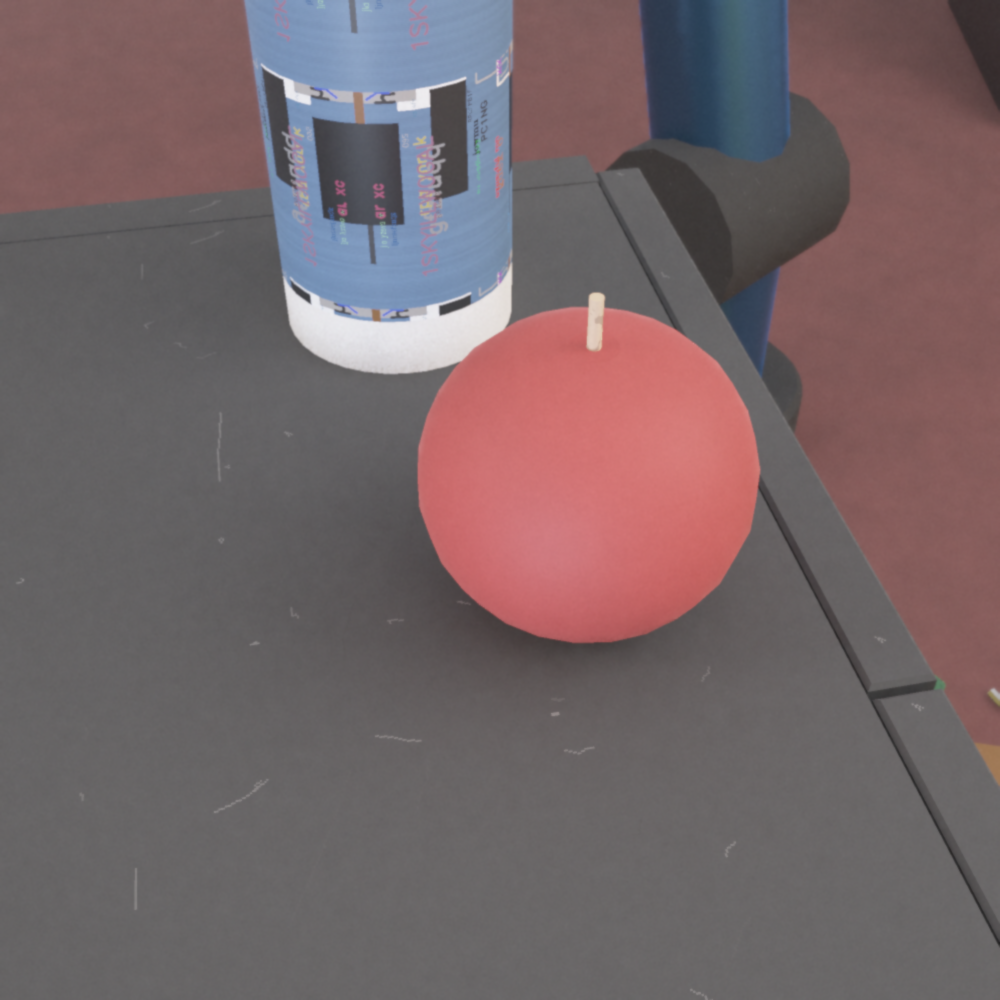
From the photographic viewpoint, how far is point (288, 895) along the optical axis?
0.671 ft

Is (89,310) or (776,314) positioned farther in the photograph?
(776,314)

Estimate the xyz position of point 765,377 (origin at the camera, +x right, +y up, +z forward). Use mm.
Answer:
(166, 76, 788)

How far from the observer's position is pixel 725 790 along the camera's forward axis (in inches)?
8.62

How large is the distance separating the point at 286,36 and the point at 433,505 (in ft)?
0.347

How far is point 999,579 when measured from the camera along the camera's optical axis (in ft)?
2.324

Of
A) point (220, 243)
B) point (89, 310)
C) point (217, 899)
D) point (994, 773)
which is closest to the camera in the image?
point (217, 899)

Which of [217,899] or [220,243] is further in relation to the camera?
[220,243]

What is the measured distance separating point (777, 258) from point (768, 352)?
0.126 m

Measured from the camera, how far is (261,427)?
0.958ft

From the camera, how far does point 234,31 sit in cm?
126.8

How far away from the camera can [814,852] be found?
21.0 centimetres

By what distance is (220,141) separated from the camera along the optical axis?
1.095 m

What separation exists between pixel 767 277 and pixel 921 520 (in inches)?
6.76

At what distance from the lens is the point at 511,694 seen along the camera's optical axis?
0.770 ft

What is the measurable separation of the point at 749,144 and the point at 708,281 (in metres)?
0.073

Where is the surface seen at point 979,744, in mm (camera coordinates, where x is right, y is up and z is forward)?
(229, -117, 605)

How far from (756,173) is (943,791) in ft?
1.622

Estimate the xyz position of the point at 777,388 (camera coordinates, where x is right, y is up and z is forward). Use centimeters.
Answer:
(17.1, 6.9, 78.0)

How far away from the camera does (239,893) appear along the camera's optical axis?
205mm

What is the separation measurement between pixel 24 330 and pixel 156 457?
0.066m

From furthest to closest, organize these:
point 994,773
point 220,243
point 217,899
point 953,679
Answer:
1. point 953,679
2. point 994,773
3. point 220,243
4. point 217,899

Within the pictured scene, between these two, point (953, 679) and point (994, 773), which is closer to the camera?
point (994, 773)
